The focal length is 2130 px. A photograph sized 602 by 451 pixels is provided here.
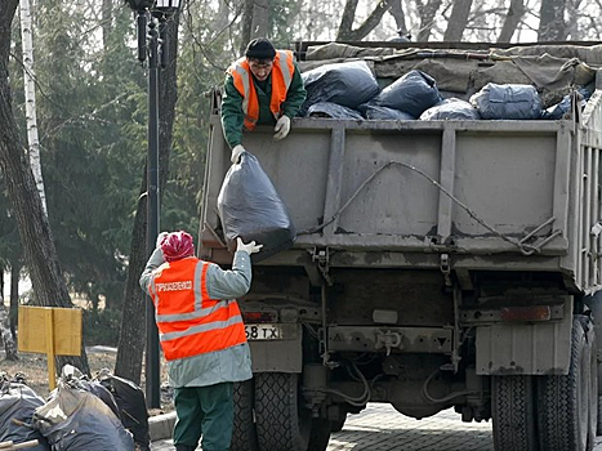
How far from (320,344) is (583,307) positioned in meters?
2.05

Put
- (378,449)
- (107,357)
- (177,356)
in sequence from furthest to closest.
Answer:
(107,357), (378,449), (177,356)

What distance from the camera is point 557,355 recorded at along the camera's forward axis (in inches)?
504

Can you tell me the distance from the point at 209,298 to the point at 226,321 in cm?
20

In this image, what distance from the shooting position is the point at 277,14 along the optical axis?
3402 cm

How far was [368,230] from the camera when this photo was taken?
12.3 meters

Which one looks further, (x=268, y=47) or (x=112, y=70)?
(x=112, y=70)

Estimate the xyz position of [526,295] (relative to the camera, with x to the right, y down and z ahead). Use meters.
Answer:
(1.35, 0.42, 12.81)

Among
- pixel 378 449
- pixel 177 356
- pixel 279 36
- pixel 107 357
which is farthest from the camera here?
pixel 279 36

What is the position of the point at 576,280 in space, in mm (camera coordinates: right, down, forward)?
(1586, 315, 12269)

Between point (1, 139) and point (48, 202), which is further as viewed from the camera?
point (48, 202)

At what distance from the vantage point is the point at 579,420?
13.4m

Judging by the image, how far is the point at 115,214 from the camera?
3436 cm

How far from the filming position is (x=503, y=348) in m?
12.9

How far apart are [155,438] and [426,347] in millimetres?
3190

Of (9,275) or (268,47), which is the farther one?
(9,275)

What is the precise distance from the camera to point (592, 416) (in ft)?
48.0

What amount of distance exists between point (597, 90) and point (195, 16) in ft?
62.4

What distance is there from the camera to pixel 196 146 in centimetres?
3304

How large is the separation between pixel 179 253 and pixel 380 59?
146 inches

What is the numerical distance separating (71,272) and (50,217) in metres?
1.03

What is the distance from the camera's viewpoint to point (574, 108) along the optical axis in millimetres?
12182

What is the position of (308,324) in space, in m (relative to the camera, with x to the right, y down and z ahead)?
(0.05, 0.62, 13.32)
